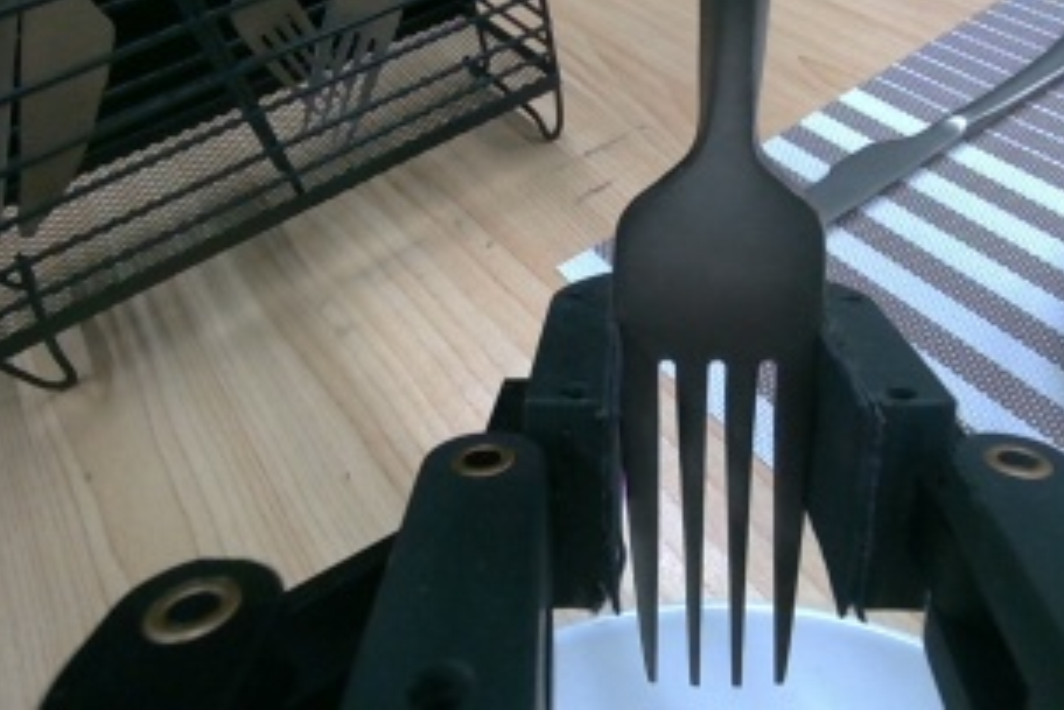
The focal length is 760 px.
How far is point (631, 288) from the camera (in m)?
0.085
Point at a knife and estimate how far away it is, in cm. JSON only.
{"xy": [64, 26], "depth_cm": 19.6}
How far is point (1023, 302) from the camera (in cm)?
22.8
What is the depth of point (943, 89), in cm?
30.5
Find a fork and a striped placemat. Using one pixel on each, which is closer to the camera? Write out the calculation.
Fork: pixel (719, 257), depth ≈ 8.3 cm
Striped placemat: pixel (981, 246), depth ≈ 24.5 cm
Depths: 8.3 < 24.5
Closer to the camera: fork
